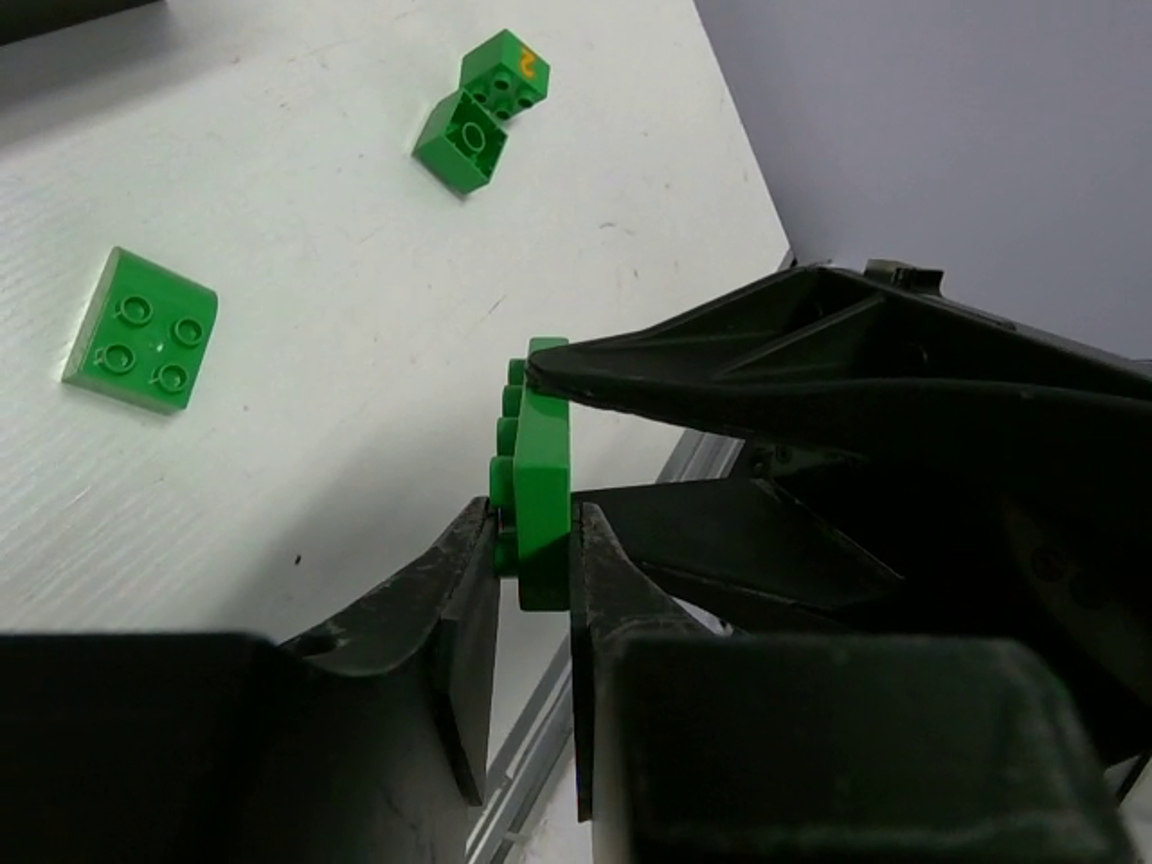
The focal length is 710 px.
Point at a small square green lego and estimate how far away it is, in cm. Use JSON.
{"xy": [506, 76], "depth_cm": 33.7}
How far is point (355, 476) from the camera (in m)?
0.290
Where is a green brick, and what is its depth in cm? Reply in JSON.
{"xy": [530, 485], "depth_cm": 12.2}
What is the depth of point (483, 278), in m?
0.352
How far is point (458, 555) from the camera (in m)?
0.114
